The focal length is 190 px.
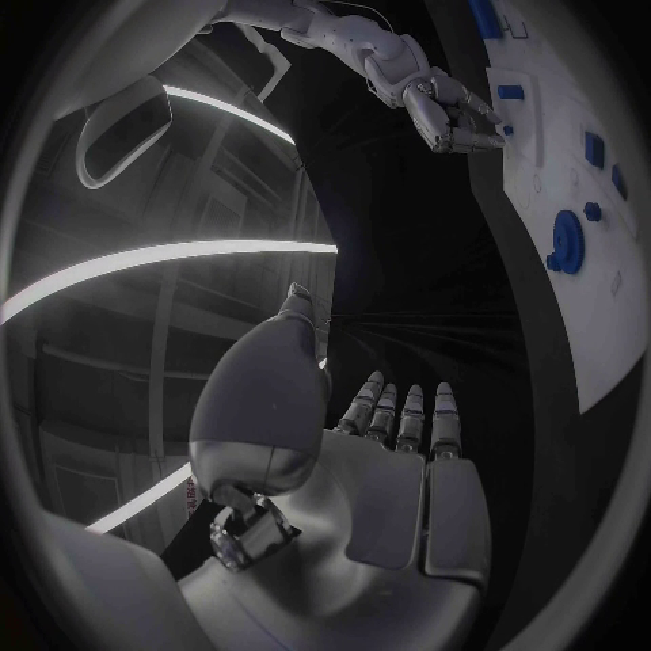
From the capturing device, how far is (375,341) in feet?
3.728

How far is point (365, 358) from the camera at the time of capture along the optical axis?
112.1 centimetres

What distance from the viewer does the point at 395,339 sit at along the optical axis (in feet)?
3.651

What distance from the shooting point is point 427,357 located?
0.945 m

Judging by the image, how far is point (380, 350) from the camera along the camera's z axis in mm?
1132

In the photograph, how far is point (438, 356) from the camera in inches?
35.60

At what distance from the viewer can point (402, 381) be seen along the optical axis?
996 mm

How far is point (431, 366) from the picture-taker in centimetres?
91.0

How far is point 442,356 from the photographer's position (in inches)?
34.84
